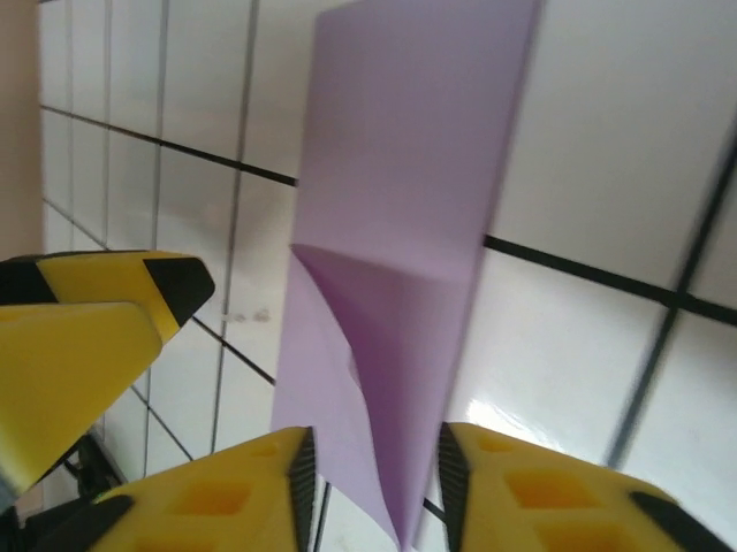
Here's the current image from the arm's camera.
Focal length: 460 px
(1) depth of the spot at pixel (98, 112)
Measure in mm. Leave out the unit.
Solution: 371
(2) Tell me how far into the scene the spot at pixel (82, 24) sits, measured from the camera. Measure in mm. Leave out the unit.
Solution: 380
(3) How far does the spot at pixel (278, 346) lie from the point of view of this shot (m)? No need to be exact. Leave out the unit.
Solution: 0.23
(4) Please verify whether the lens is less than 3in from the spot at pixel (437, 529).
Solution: no
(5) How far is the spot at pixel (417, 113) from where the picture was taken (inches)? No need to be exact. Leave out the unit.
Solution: 6
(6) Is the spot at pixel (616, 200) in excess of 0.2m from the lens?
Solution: no
